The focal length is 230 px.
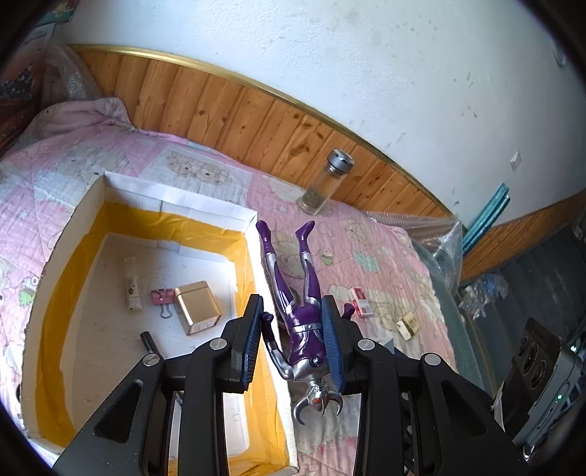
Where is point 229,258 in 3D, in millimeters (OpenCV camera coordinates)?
(-96, 25, 349)

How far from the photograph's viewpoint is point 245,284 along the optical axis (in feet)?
0.949

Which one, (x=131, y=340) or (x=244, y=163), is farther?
(x=244, y=163)

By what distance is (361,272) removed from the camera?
55.3 cm

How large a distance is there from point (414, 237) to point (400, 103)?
61.0cm

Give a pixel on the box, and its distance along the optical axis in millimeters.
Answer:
(172, 200), 252 millimeters

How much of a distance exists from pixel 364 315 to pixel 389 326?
86mm

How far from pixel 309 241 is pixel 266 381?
37.1 cm

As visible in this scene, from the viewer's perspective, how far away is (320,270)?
479 mm

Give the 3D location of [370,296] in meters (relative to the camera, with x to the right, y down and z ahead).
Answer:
(0.193, 0.129, 0.507)

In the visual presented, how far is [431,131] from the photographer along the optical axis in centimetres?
58.0

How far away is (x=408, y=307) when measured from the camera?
557 millimetres

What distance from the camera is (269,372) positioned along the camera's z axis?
189mm

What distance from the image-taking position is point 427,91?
1.563 ft

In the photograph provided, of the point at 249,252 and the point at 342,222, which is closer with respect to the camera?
the point at 249,252

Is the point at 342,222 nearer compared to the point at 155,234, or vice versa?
the point at 155,234

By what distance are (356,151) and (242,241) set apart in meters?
0.490

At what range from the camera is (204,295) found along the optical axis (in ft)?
0.854
